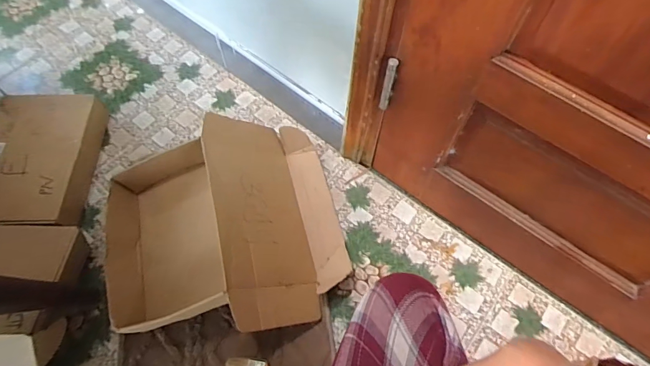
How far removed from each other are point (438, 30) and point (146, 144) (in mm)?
696

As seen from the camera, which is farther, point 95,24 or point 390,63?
point 95,24

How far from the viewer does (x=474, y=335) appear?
28.53 inches

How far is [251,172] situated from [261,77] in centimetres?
27.0

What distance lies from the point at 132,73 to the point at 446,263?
886 millimetres

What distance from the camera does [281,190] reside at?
82.0cm

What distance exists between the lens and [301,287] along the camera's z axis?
28.23 inches

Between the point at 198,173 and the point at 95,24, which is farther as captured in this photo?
the point at 95,24

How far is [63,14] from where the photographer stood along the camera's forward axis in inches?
44.61

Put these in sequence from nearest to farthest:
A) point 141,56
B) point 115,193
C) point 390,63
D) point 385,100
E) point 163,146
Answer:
point 390,63
point 385,100
point 115,193
point 163,146
point 141,56

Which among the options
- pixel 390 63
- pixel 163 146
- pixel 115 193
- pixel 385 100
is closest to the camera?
pixel 390 63

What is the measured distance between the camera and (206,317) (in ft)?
2.352

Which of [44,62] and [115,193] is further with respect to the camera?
[44,62]

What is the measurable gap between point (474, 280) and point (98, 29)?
3.767 ft

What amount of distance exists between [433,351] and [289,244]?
31.9 cm

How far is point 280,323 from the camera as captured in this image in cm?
66.8

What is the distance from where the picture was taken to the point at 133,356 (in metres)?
0.689

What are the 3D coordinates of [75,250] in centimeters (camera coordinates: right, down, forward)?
(-45.4, 12.2, 71.8)

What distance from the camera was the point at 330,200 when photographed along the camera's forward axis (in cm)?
83.7

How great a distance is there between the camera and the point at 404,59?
0.590 m

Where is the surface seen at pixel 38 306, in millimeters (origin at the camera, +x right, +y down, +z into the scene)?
(-440, 190, 606)

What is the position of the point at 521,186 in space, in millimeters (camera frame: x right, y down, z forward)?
(318, 6, 640)

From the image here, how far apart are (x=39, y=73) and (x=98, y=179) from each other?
1.327 feet
